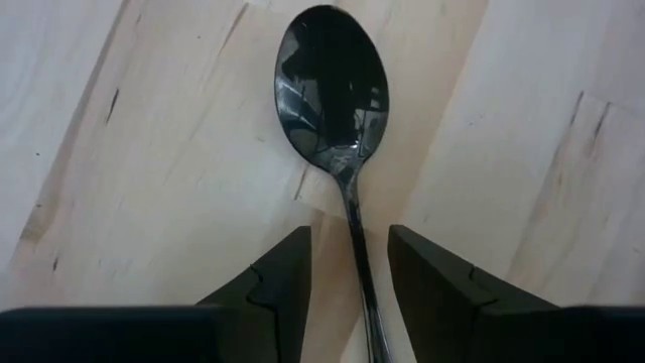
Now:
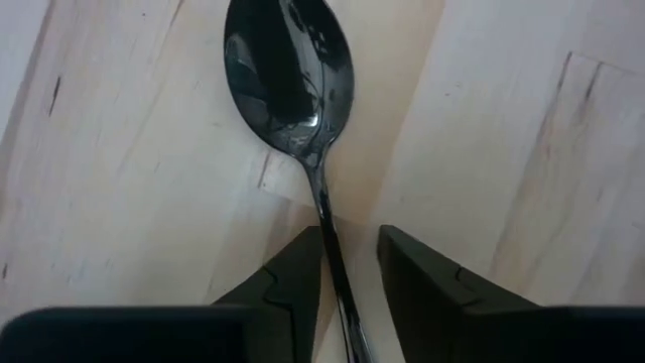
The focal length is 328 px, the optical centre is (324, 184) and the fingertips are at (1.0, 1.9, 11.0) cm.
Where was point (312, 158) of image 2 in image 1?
[347, 176]
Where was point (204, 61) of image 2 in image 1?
[251, 83]
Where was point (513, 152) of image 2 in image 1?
[528, 178]
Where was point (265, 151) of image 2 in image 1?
[303, 167]
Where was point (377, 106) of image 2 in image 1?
[408, 131]
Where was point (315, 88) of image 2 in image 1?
[358, 116]
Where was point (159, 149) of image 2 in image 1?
[205, 160]
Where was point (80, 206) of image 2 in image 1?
[127, 208]
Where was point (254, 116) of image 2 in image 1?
[299, 136]
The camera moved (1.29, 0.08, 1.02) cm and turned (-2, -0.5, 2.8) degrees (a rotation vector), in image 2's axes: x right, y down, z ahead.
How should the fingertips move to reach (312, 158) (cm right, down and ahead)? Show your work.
Same point in image 1: (347, 176)
Lens distortion: small
Corrected for the turn = (347, 176) rotated by (2, 0.5, -2.8) degrees = (349, 163)
Parallax in x = 349 − 312 = 37 px
Pixels from centre = 349 − 324 = 25 px
Depth = (focal length × move right − pixels from centre × move ahead) / parallax = (328 × 1.29 − 25 × 1.02) / 37 = (423.12 − 25.5) / 37 = 397.62 / 37 = 10.7 cm
Right of the camera = (x − centre x) × depth / focal length = (312 − 324) × 10.7 / 328 = -0.4 cm
Down from the camera = (y − centre y) × depth / focal length = (158 − 184) × 10.7 / 328 = -0.8 cm
From the fingertips = (right, down, depth) − fingertips = (-0.4, -0.8, 10.7) − (1.0, 1.9, 11.0) = (-1.4, -2.7, -0.3) cm
Would closing now pinch that exact spot? no
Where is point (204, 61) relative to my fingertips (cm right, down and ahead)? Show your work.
Same point in image 1: (251, 83)
Lens distortion: small
Corrected for the turn = (251, 83) rotated by (2, 0.5, -2.8) degrees = (248, 74)
Parallax in x = 248 − 204 = 44 px
Pixels from centre = 248 − 324 = -76 px
Depth = (focal length × move right − pixels from centre × move ahead) / parallax = (328 × 1.29 − (-76) × 1.02) / 44 = (423.12 − (-77.52)) / 44 = 500.64 / 44 = 11.4 cm
Right of the camera = (x − centre x) × depth / focal length = (204 − 324) × 11.4 / 328 = -4.2 cm
Down from the camera = (y − centre y) × depth / focal length = (61 − 184) × 11.4 / 328 = -4.3 cm
From the fingertips = (right, down, depth) − fingertips = (-4.2, -4.3, 11.4) − (1.0, 1.9, 11.0) = (-5.2, -6.2, 0.4) cm
Would closing now pinch that exact spot? no
